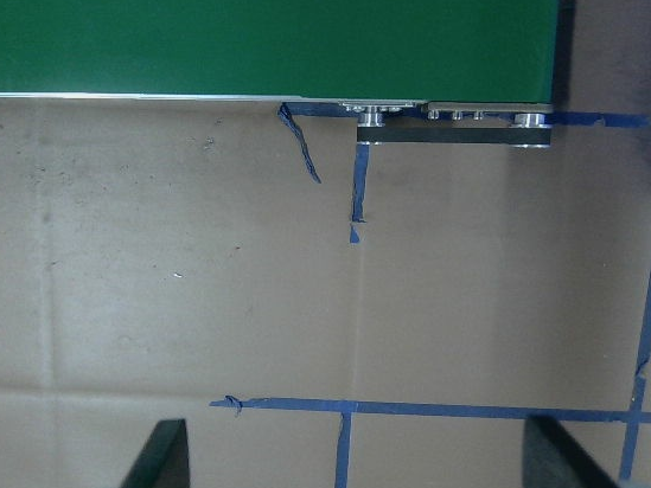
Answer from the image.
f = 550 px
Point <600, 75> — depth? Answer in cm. 41.5
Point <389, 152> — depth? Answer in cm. 42.4
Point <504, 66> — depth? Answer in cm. 34.4
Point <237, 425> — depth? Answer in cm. 46.6
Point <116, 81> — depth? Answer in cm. 34.2
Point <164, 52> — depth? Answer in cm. 34.0
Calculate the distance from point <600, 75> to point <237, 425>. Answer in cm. 39.9
